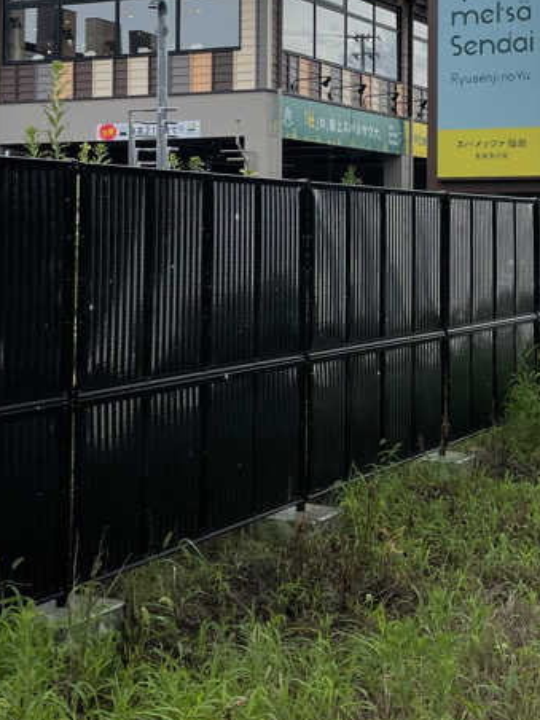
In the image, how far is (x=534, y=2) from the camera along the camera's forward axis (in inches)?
584

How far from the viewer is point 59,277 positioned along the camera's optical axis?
506 cm

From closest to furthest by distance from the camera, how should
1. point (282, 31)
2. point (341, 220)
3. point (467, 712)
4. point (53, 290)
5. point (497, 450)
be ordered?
point (467, 712) < point (53, 290) < point (341, 220) < point (497, 450) < point (282, 31)

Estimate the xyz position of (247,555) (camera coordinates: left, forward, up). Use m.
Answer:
(0.10, 6.14, -0.93)

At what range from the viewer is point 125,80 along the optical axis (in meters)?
25.6

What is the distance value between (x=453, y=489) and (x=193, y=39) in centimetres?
1914

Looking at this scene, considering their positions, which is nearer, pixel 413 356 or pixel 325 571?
pixel 325 571

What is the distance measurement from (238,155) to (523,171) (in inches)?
410

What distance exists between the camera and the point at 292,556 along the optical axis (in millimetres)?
6076

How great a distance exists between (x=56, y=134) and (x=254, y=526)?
7.83 feet

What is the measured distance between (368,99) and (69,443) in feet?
77.2

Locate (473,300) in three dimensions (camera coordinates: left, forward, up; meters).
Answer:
(-1.53, 9.08, 0.45)

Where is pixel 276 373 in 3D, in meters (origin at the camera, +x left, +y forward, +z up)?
(-0.04, 6.64, -0.06)

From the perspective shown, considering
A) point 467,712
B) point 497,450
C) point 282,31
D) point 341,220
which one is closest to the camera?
point 467,712

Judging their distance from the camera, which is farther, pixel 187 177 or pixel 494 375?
pixel 494 375

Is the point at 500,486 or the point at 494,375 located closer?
the point at 500,486

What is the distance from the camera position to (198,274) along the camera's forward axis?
234 inches

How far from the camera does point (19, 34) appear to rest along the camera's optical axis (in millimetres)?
26810

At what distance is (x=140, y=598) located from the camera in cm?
527

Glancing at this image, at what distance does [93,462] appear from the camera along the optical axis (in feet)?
17.4

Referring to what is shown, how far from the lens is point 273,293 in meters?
6.58

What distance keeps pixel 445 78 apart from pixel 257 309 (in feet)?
32.6

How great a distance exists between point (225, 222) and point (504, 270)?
4063 mm
